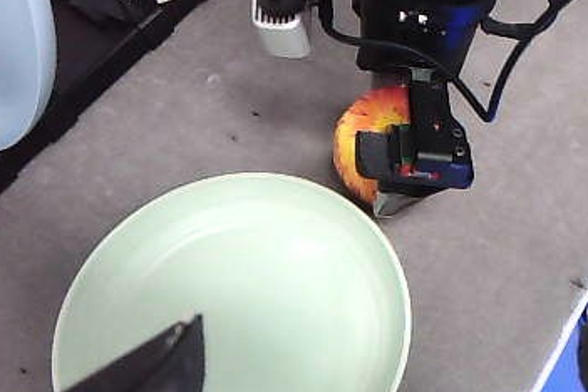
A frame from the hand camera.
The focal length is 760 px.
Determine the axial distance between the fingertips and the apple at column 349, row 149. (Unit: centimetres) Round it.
32cm.
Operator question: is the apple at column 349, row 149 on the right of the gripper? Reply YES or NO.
NO.
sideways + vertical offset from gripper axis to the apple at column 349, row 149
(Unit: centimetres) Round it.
3cm left / 7cm down.
